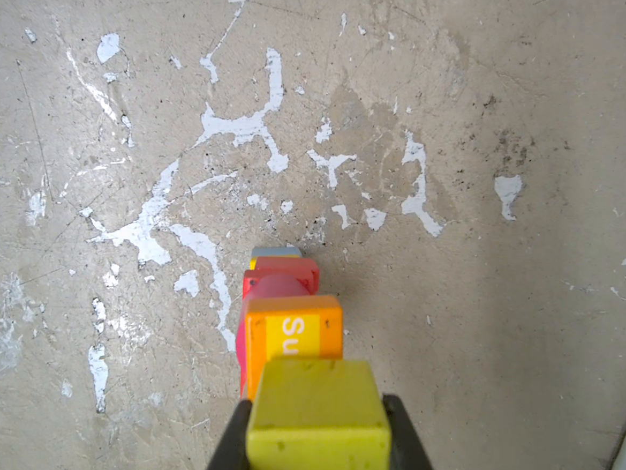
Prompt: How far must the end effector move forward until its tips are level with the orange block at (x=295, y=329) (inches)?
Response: 0.7 inches.

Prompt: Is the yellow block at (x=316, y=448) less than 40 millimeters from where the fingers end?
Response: Yes.

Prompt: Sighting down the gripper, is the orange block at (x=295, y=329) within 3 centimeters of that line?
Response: Yes.

